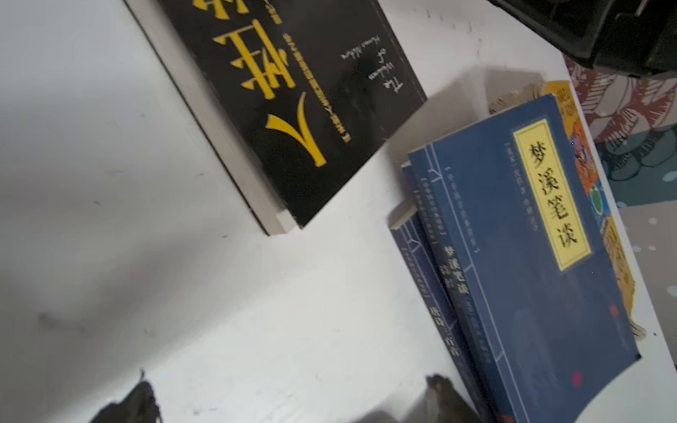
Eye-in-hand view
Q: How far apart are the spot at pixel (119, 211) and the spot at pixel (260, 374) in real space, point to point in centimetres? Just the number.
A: 9
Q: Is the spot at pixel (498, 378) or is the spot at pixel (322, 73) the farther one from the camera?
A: spot at pixel (498, 378)
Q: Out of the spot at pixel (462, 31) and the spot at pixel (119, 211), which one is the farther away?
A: spot at pixel (462, 31)
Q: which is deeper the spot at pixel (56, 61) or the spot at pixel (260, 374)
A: spot at pixel (260, 374)
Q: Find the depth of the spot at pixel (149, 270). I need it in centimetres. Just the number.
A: 13
